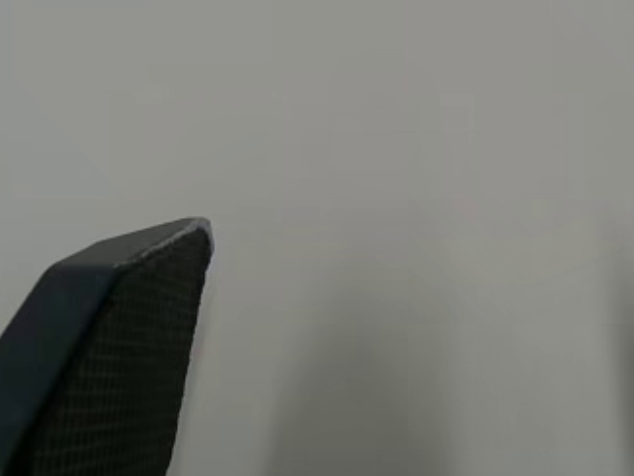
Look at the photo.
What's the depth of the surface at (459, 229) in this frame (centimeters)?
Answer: 13.2 cm
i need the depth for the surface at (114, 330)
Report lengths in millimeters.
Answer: 74 mm
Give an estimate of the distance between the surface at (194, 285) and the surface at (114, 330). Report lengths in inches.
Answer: 1.0 in
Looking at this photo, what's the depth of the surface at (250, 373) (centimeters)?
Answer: 11.7 cm
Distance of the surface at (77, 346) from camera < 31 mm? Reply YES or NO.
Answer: NO
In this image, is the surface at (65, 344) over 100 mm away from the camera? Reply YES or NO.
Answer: NO
